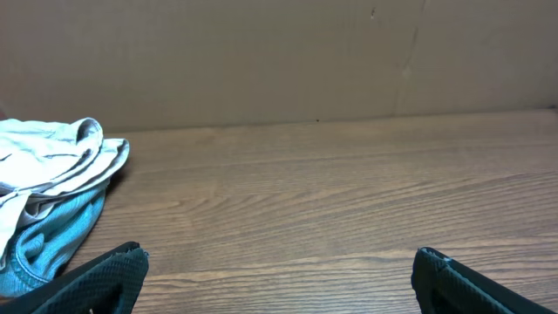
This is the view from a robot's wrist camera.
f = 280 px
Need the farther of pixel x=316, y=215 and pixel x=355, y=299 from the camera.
pixel x=316, y=215
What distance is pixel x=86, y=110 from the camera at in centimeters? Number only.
56.3
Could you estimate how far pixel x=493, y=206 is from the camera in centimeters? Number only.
38.0
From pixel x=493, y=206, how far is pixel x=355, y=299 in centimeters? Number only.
25.6
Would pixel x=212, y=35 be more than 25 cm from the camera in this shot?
yep
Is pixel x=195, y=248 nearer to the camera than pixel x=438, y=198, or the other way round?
pixel x=195, y=248
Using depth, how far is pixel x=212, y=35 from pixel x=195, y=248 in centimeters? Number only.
37.6
